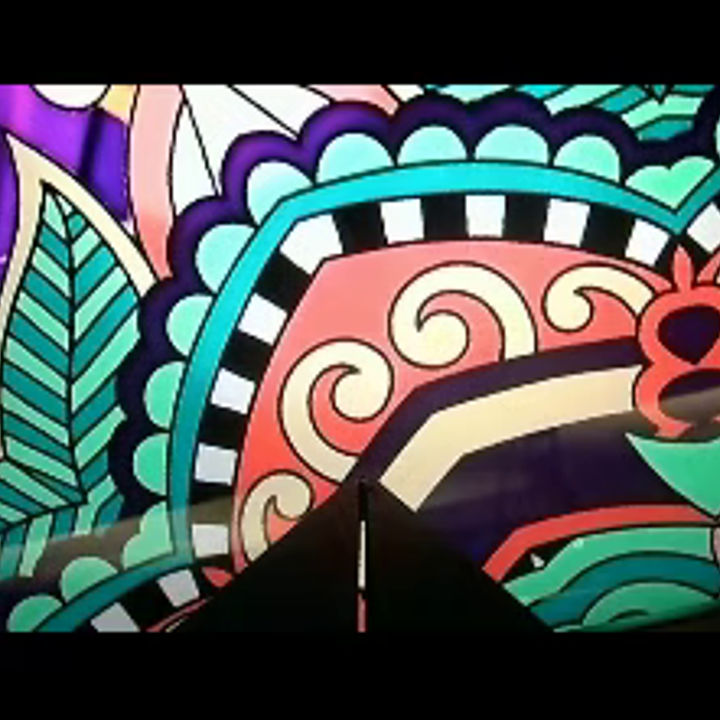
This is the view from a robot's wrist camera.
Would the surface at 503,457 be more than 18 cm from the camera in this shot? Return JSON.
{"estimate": true}
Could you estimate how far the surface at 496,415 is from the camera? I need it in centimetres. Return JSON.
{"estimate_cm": 33.5}
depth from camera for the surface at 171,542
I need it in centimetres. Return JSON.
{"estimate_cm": 34.1}
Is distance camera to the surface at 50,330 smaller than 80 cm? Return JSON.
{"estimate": true}
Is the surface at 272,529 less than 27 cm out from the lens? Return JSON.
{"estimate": false}
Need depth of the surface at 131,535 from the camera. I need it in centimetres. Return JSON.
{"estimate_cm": 34.0}
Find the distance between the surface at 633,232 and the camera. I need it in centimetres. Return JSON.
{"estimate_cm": 32.1}
